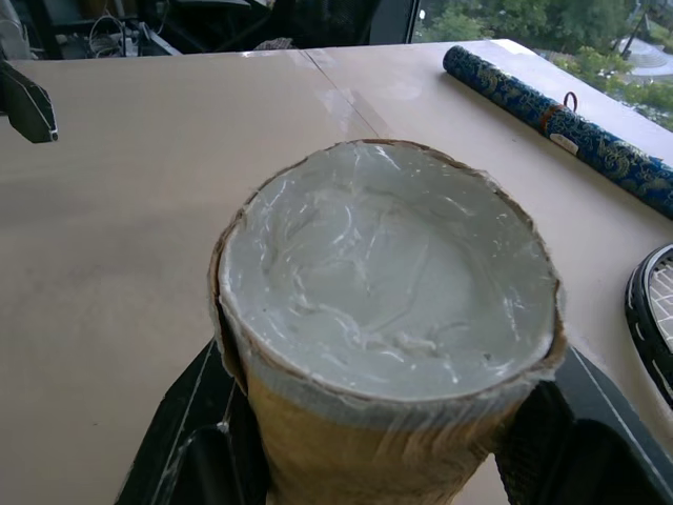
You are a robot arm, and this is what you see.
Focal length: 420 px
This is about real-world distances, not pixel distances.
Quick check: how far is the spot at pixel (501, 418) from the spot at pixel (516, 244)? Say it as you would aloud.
Three centimetres.
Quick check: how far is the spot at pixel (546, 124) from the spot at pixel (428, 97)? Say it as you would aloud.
Fourteen centimetres.
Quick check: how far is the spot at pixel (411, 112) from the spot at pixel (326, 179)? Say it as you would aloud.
Forty-six centimetres.
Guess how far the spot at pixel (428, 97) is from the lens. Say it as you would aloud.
Fifty-three centimetres.
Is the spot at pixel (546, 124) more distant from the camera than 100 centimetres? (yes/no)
No.
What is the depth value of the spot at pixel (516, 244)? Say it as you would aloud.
Seven centimetres.
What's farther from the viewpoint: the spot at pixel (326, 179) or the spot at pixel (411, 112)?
The spot at pixel (411, 112).
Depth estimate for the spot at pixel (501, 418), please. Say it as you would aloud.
Six centimetres.
